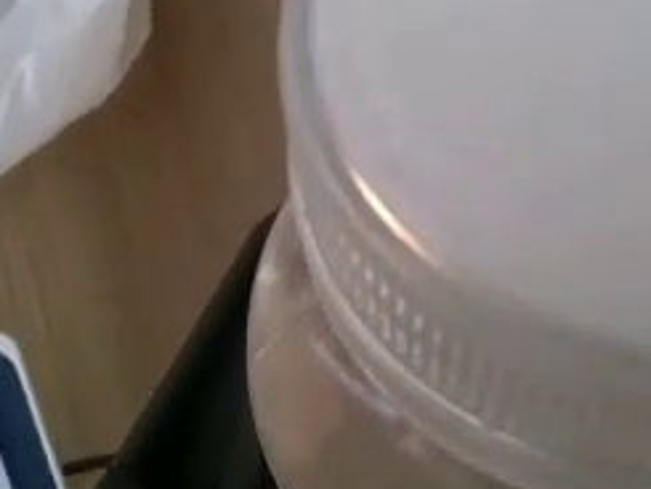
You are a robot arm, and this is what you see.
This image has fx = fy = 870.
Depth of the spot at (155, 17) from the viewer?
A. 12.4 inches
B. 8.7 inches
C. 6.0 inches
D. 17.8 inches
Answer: D
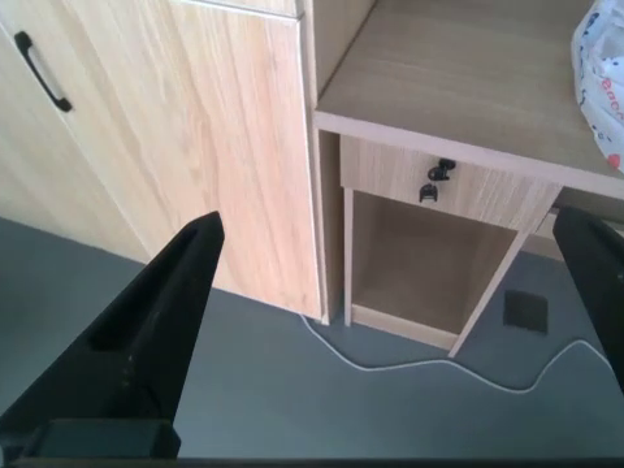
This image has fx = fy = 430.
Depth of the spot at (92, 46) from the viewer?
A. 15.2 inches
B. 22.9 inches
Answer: B
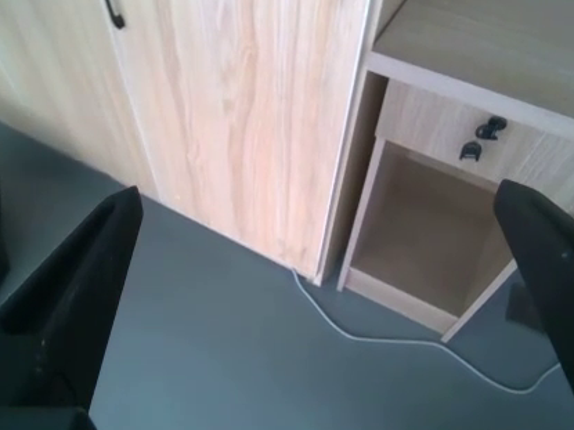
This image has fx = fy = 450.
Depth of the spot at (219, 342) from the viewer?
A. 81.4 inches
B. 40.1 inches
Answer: B
